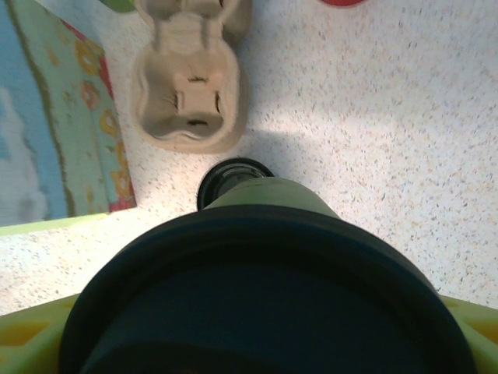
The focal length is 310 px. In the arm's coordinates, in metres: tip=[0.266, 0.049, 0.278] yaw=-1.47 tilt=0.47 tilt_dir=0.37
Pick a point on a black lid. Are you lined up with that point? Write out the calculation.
Black lid: pixel (268, 312)
Where the gripper would land: (284, 218)
Error right in the image ≈ 0.008 m (as if seen from straight overhead; perspective puts the point's pixel left of the landing spot)
Error up in the image ≈ 0.014 m (as if seen from straight overhead; perspective puts the point's pixel below the landing spot)
Image right, in the arm's axes = (cos(yaw), sin(yaw)) = (cos(-1.47), sin(-1.47)) = (0.101, -0.995)
Image up, in the arm's axes = (-sin(yaw), cos(yaw)) = (0.995, 0.101)
Move = error right × image right + error up × image up = 0.008 × (0.101, -0.995) + 0.014 × (0.995, 0.101) = (0.015, -0.007) m
New position = tip + move = (0.266, 0.049) + (0.015, -0.007) = (0.281, 0.042) m
Distance to move = √(0.015² + (-0.007)²) = 0.017 m
Lined up (within 0.02 m)? 0.017 < 0.02, so yes
